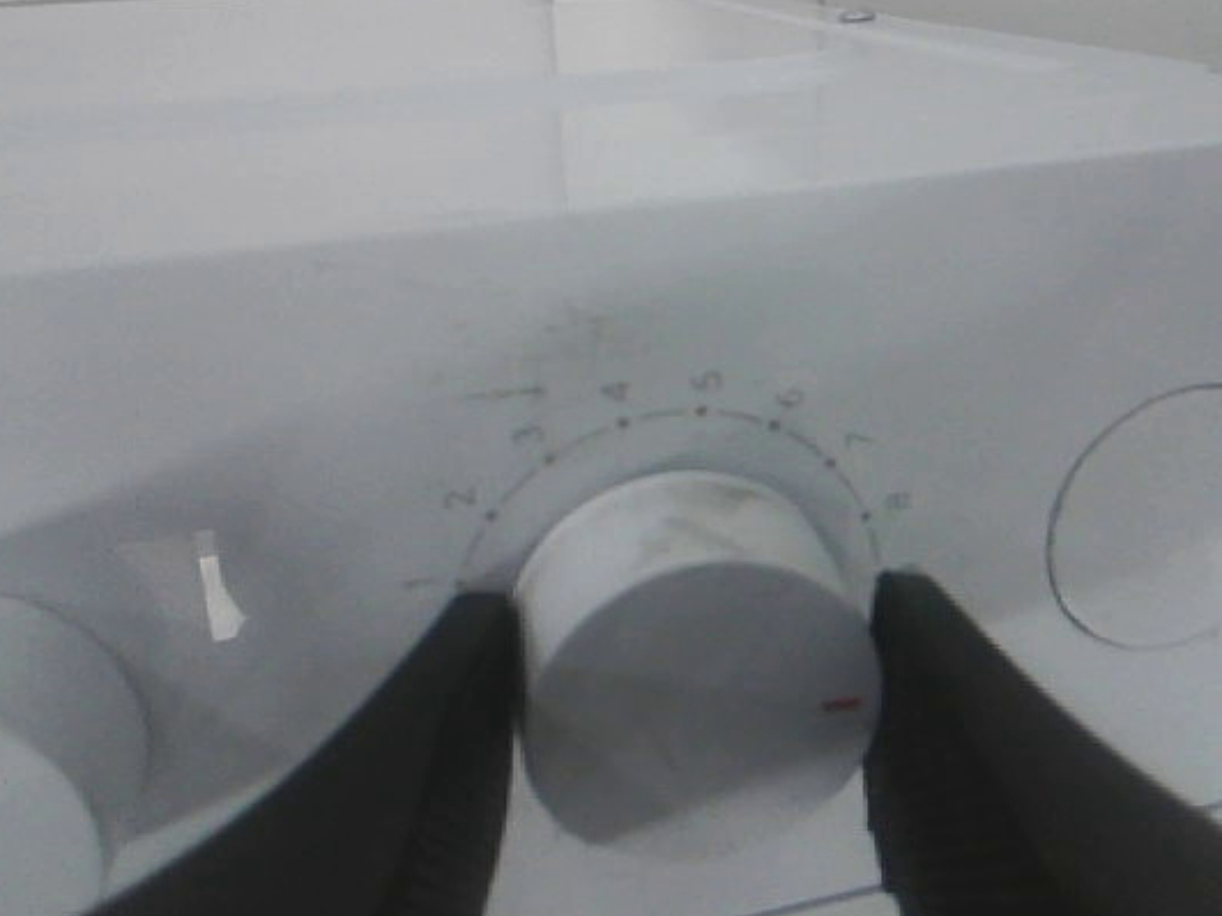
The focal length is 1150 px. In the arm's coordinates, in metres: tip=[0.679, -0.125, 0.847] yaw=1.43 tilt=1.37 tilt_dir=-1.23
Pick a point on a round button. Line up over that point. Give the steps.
Round button: pixel (1179, 516)
Where the gripper would land: (672, 672)
Gap right in the picture ≈ -0.006 m (measured in the arm's xy plane; from this camera angle, the point appears right of the landing spot)
Gap up in the picture ≈ 0.000 m
Picture right, in the arm's axes = (cos(yaw), sin(yaw)) = (cos(1.43), sin(1.43)) = (0.140, 0.990)
Picture up, in the arm's axes = (-sin(yaw), cos(yaw)) = (-0.990, 0.140)
Move = gap right * picture right + gap up * picture up = -0.006 * (0.140, 0.990) + 0.000 * (-0.990, 0.140) = (-0.001, -0.006) m
Goal = tip + move = (0.679, -0.125) + (-0.001, -0.006) = (0.678, -0.131) m
Length of the move = sqrt((-0.001)^2 + (-0.006)^2) = 0.006 m
Lined up before moving (within 0.02 m)? 0.006 < 0.02, so yes
